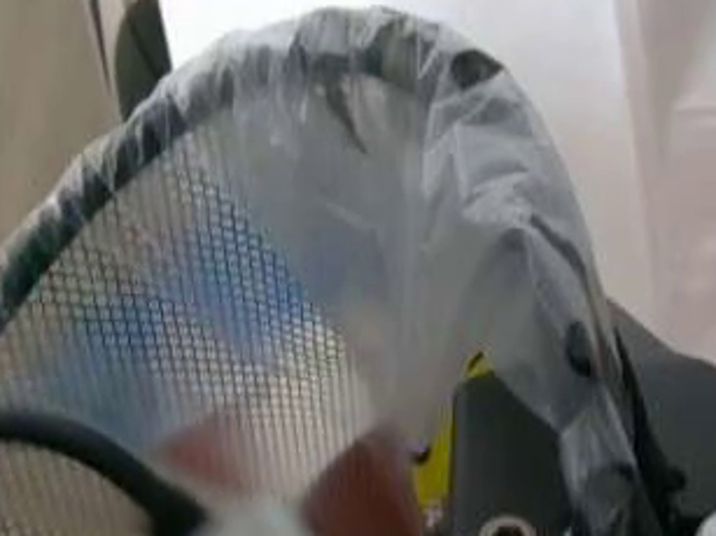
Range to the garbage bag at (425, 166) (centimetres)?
Approximately 14.2 centimetres.
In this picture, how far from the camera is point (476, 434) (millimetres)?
Approximately 107 millimetres.
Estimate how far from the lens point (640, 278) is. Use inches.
Approximately 18.7 inches.
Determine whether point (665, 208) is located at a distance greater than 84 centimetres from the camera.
No.
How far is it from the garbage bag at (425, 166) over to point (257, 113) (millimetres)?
Approximately 53 millimetres.
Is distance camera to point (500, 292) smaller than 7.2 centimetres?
No.
